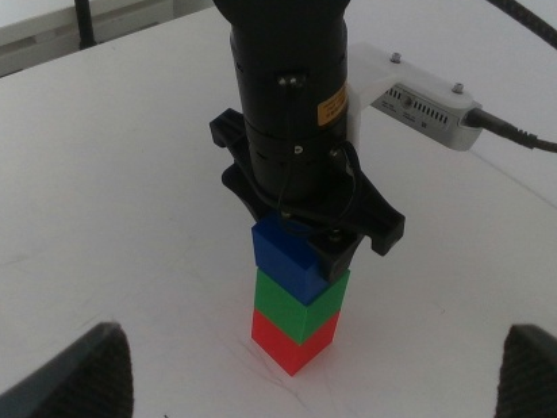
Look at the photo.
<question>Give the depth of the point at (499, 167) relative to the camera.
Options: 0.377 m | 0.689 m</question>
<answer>0.689 m</answer>
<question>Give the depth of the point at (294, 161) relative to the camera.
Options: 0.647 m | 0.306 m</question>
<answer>0.306 m</answer>
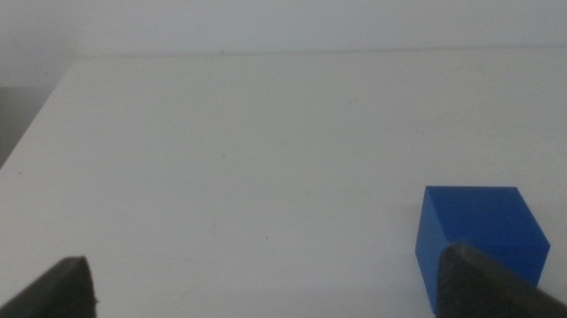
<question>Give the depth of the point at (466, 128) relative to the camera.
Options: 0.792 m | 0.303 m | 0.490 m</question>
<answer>0.490 m</answer>
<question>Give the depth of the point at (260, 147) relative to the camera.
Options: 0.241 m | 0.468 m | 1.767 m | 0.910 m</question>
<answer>0.468 m</answer>
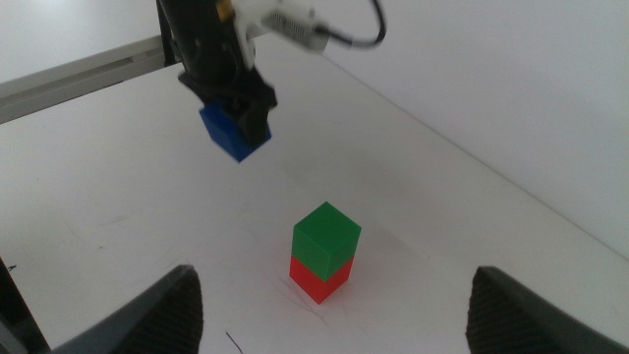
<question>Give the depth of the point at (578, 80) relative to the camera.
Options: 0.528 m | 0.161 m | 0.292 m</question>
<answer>0.528 m</answer>
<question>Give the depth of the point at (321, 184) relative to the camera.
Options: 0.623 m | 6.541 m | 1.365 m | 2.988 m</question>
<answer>0.623 m</answer>
